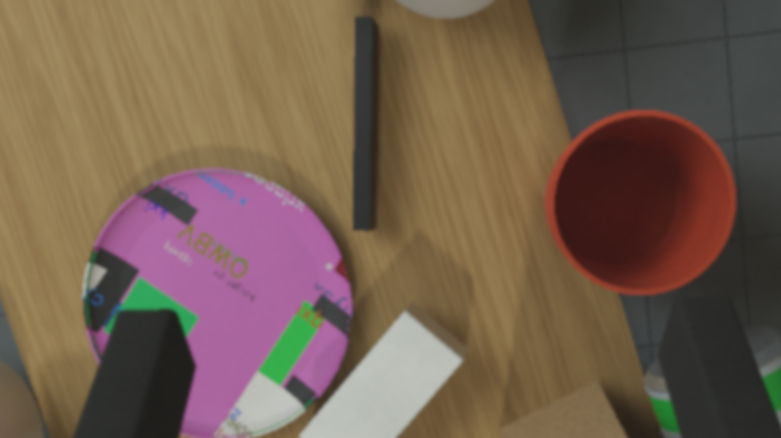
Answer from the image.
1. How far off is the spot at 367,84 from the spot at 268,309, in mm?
~122mm
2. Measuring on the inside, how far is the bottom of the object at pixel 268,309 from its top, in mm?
~7mm
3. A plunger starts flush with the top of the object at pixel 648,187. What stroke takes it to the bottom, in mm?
~78mm
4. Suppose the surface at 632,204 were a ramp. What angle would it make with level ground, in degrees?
~0 deg
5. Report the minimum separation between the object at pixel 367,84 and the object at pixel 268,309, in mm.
~13mm
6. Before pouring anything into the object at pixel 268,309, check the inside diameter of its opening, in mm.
~133mm
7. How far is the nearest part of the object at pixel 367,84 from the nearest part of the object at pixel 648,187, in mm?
~81mm
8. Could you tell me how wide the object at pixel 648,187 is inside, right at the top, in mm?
~66mm
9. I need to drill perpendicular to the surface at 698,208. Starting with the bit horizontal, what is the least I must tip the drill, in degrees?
~3 deg
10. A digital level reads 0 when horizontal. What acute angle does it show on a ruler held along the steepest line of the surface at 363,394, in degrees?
~0 deg
